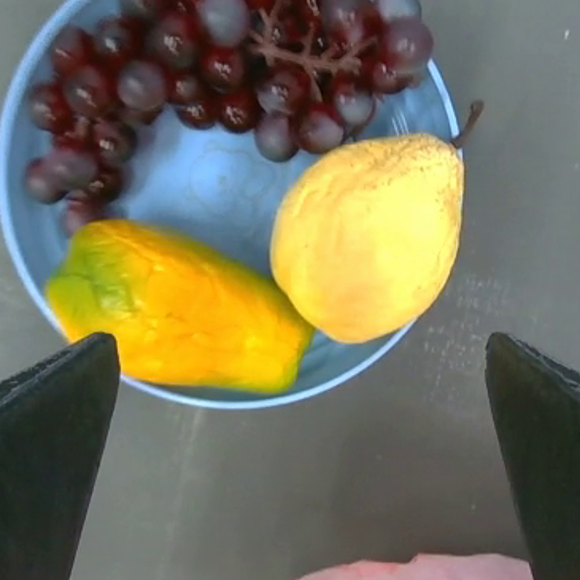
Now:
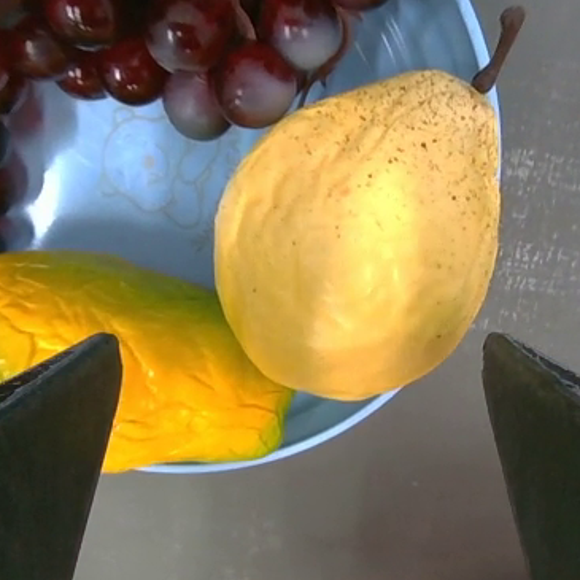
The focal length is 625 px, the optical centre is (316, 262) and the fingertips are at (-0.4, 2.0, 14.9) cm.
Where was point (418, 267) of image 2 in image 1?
[414, 239]
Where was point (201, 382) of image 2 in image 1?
[253, 316]
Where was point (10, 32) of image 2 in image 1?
[173, 73]
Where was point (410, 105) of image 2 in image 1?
[414, 147]
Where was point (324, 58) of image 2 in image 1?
[362, 118]
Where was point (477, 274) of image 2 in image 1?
[446, 251]
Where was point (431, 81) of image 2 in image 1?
[427, 138]
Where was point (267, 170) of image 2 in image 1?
[324, 174]
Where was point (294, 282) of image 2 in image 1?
[337, 238]
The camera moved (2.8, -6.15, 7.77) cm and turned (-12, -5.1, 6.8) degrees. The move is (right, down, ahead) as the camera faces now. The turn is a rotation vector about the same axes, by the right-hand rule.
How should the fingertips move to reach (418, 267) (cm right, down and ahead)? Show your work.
Same point in image 1: (414, 239)
Lens distortion: small
Corrected for the turn = (414, 239) rotated by (12, 5.1, -6.8) degrees = (465, 88)
Shift in y = 88 - 267 = -179 px
Pixels from centre = 88 - 262 = -174 px
Depth = (focal length · move down - pixels from centre · move ahead) / shift = (625 · (-6.15) - (-174) · 7.77) / (-179) = (-3843.75 - (-1351.98)) / (-179) = -2491.77 / (-179) = 13.9 cm
Right of the camera = (x - centre x) · depth / focal length = (418 - 316) · 13.9 / 625 = 2.3 cm
Down from the camera = (y - centre y) · depth / focal length = (267 - 262) · 13.9 / 625 = 0.1 cm
From the fingertips = (right, down, depth) - fingertips = (2.3, 0.1, 13.9) - (-0.4, 2.0, 14.9) = (2.7, -1.9, -1.0) cm
Between the fingers? no
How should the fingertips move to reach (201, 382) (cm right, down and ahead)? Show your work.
Same point in image 1: (253, 316)
Lens distortion: small
Corrected for the turn = (253, 316) rotated by (12, 5.1, -6.8) degrees = (308, 189)
Shift in y = 189 - 382 = -193 px
Pixels from centre = 189 - 262 = -73 px
Depth = (focal length · move down - pixels from centre · move ahead) / shift = (625 · (-6.15) - (-73) · 7.77) / (-193) = (-3843.75 - (-567.21)) / (-193) = -3276.54 / (-193) = 17.0 cm
Right of the camera = (x - centre x) · depth / focal length = (201 - 316) · 17.0 / 625 = -3.1 cm
Down from the camera = (y - centre y) · depth / focal length = (382 - 262) · 17.0 / 625 = 3.3 cm
From the fingertips = (right, down, depth) - fingertips = (-3.1, 3.3, 17.0) - (-0.4, 2.0, 14.9) = (-2.7, 1.3, 2.1) cm
Between the fingers? no
